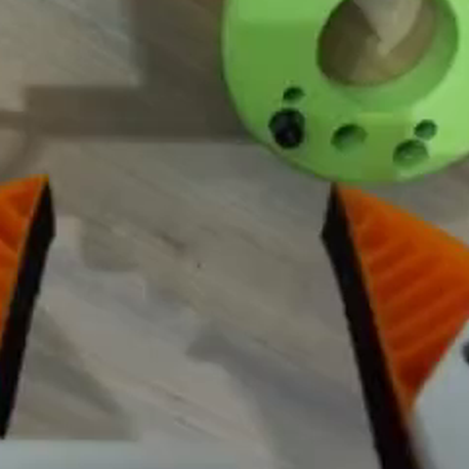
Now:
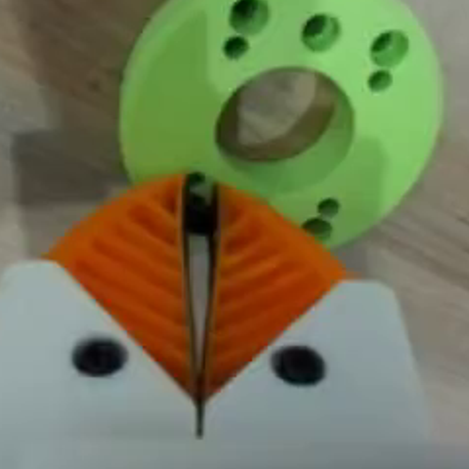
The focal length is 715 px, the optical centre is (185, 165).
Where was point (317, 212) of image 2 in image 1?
[413, 134]
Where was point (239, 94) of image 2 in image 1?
[344, 5]
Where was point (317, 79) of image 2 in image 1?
out of view
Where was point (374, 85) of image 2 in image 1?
out of view
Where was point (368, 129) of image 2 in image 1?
out of view
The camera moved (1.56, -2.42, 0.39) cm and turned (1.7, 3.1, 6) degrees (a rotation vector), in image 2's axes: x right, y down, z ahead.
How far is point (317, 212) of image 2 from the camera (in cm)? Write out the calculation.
Same point in image 1: (413, 134)
Lens distortion: small
Corrected for the turn = (413, 134) rotated by (-1.7, -3.1, -6) degrees = (368, 134)
Shift in y = 134 - 212 = -78 px
Pixels from centre = 134 - 165 = -31 px
Depth = (focal length × move down - pixels from centre × move ahead) / shift = (715 × (-2.42) - (-31) × 0.39) / (-78) = (-1730.3 - (-12.09)) / (-78) = -1718.21 / (-78) = 22.0 cm
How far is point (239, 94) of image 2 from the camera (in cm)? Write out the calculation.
Same point in image 1: (344, 5)
Lens distortion: small
Corrected for the turn = (344, 5) rotated by (-1.7, -3.1, -6) degrees = (287, 15)
Shift in y = 15 - 94 = -79 px
Pixels from centre = 15 - 165 = -150 px
Depth = (focal length × move down - pixels from centre × move ahead) / shift = (715 × (-2.42) - (-150) × 0.39) / (-79) = (-1730.3 - (-58.5)) / (-79) = -1671.8 / (-79) = 21.2 cm
